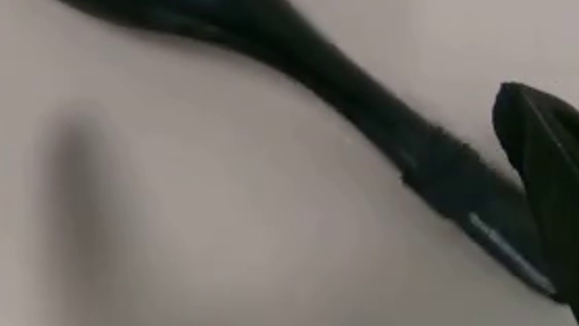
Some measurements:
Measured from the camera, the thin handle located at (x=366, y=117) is 168 mm away.
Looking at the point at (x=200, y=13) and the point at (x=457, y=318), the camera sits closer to the point at (x=200, y=13).
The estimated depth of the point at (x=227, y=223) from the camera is 164 mm.
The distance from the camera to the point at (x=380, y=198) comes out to 175 mm.
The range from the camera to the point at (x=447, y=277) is 178 mm.
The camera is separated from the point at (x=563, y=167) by 108 mm.
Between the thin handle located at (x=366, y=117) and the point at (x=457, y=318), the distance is 55 mm.
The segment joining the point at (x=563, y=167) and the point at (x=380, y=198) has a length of 70 mm.
